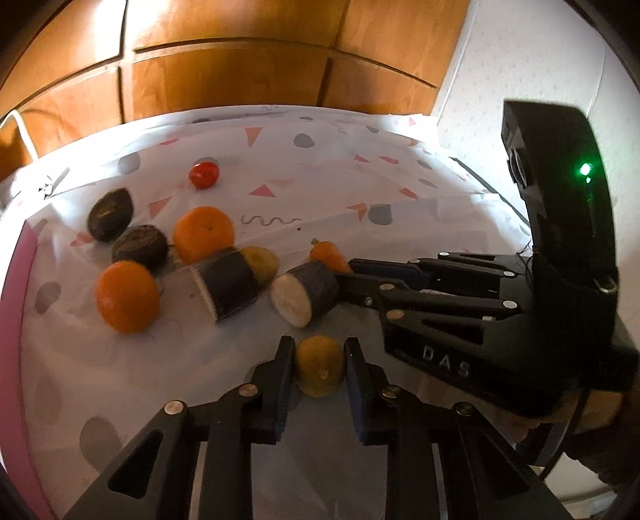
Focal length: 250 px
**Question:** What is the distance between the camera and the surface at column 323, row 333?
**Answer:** 138 millimeters

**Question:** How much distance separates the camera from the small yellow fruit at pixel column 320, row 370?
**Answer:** 102 millimeters

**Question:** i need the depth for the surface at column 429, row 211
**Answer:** 266 millimeters

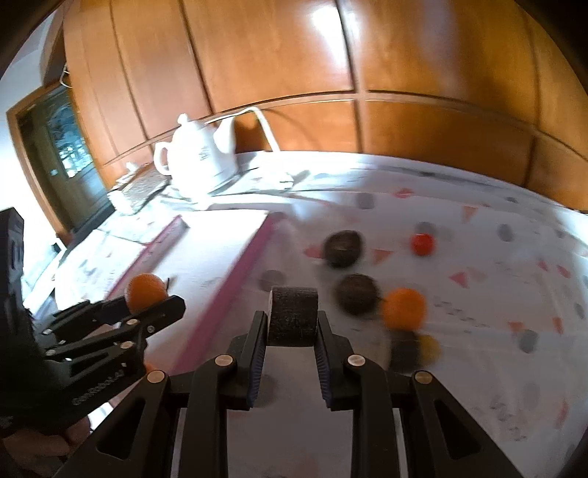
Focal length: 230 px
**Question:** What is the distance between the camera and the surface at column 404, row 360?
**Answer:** 136 millimeters

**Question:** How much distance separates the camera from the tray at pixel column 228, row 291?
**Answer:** 228 millimeters

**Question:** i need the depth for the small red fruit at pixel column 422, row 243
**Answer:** 232 millimeters

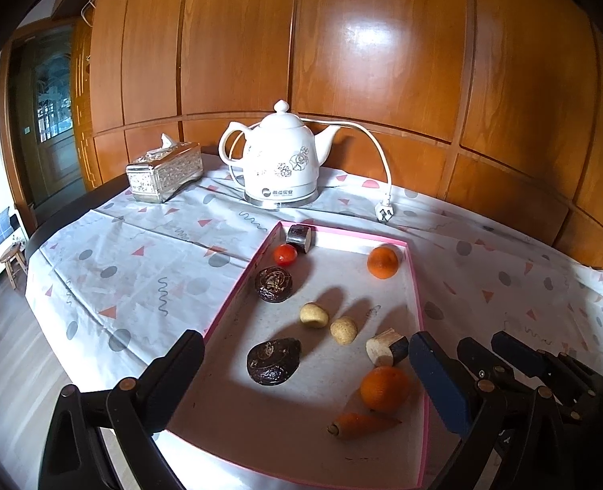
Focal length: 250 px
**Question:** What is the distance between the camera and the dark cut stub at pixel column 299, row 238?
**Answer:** 316 millimeters

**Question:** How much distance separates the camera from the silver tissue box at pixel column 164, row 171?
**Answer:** 457 millimeters

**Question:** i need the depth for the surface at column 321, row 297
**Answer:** 268 millimeters

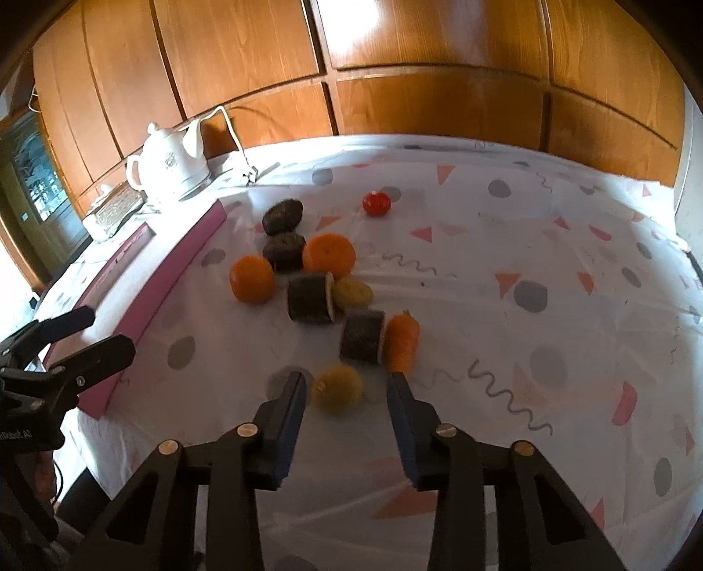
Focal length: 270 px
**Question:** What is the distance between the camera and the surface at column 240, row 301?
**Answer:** 205 millimeters

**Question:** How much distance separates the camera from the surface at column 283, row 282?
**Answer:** 223 millimeters

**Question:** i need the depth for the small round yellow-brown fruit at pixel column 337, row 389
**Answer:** 134 millimeters

